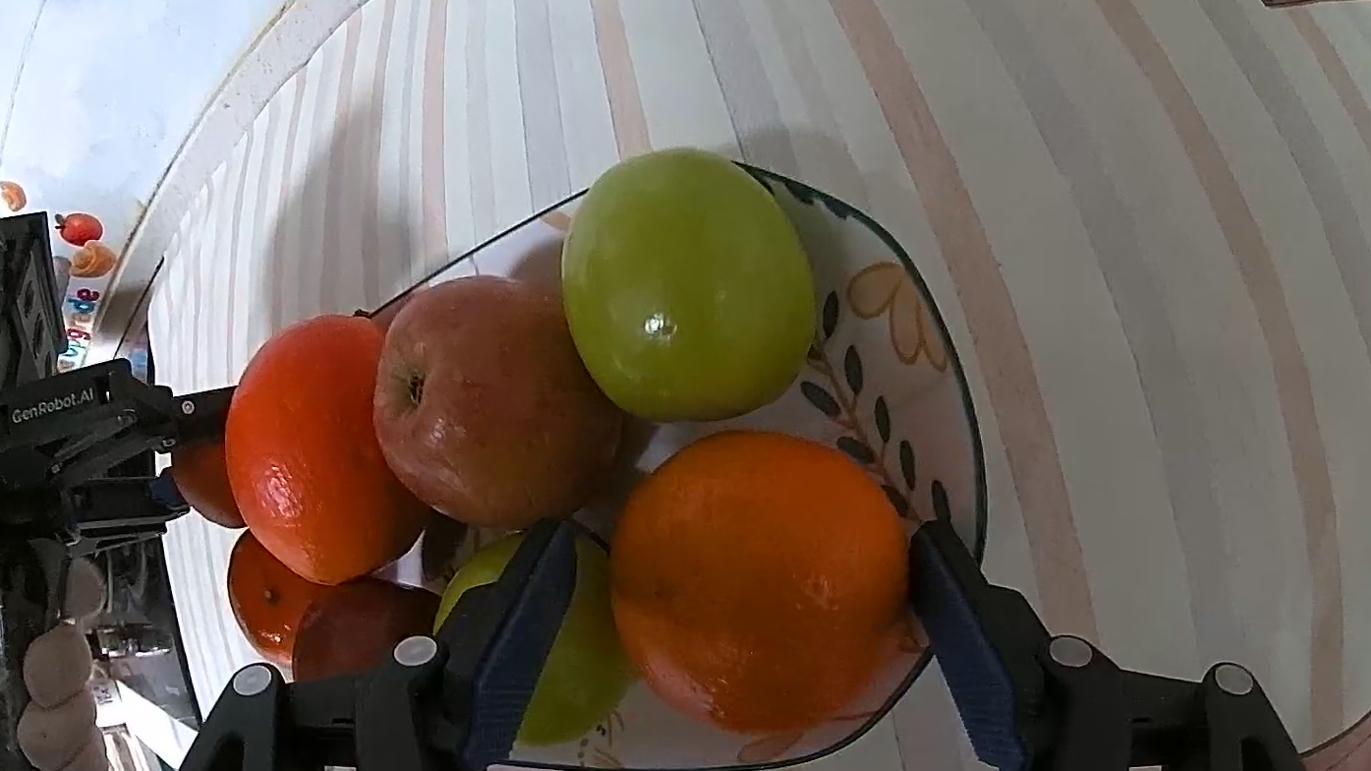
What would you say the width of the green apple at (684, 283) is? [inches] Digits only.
2.0
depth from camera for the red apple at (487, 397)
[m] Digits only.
0.118
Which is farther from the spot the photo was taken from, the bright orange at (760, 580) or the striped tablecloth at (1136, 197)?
striped tablecloth
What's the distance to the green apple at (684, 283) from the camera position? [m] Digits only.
0.111
